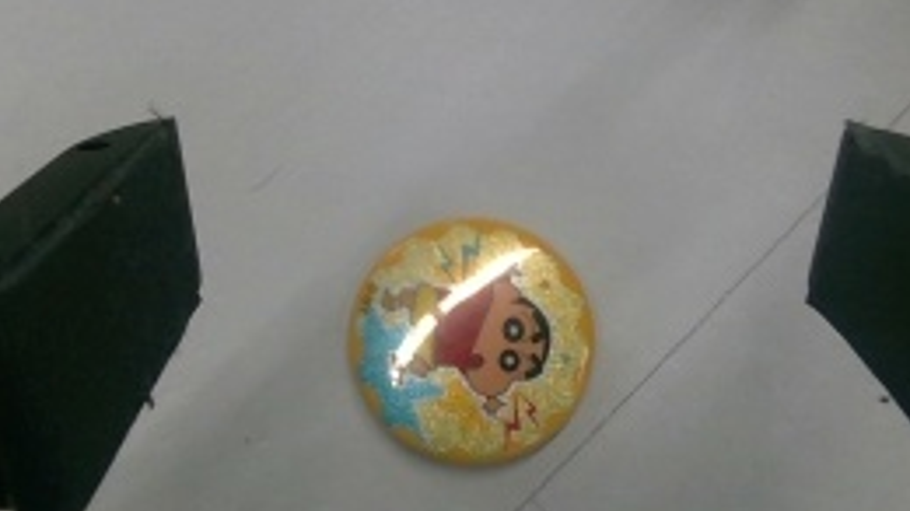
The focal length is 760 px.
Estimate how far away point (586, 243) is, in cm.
14.5
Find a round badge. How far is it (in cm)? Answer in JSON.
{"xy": [474, 320], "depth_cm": 13.4}
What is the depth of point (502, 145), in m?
0.149
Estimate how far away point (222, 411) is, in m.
0.134
